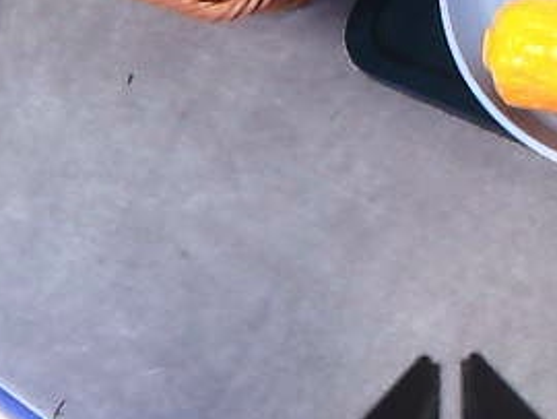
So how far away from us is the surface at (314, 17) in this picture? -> 16.8 in.
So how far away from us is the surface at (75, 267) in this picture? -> 18.0 in.
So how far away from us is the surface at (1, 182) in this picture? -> 19.7 in.
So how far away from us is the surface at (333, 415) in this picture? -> 14.3 in.
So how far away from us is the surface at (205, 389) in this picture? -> 15.7 in.
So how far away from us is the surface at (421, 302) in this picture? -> 14.0 in.
